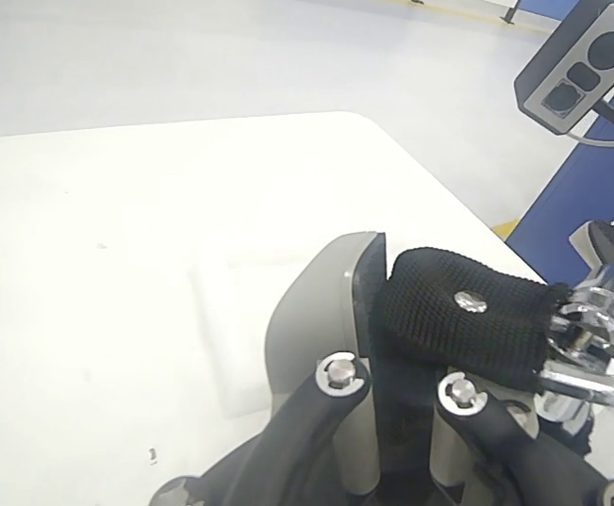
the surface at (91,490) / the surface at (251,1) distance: 3.03 metres
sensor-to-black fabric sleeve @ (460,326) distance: 0.12 metres
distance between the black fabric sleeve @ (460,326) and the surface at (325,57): 2.75 metres
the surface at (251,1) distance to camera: 2.85 metres
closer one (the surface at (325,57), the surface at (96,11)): the surface at (96,11)
